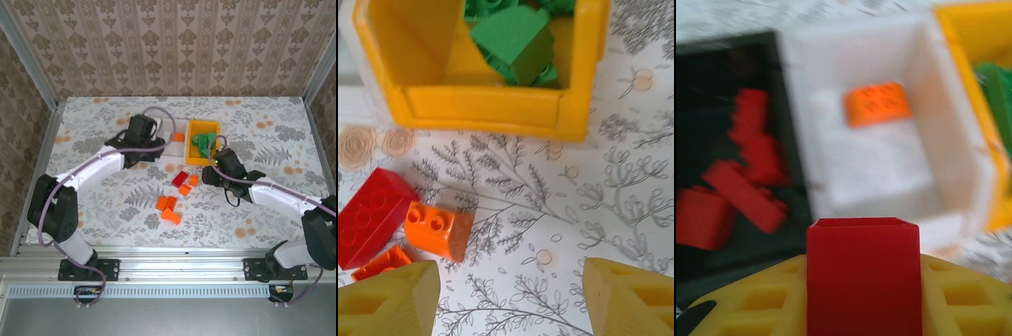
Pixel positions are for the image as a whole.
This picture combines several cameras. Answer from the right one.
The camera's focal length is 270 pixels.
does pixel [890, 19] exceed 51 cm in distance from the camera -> No.
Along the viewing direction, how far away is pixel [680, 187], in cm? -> Roughly 23.5 cm from the viewpoint.
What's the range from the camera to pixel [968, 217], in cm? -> Somewhere near 19.4 cm.
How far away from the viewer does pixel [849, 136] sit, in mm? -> It's 260 mm away.
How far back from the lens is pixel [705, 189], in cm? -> Estimated at 21.4 cm.
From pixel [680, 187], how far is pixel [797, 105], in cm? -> I'd say 13.3 cm.
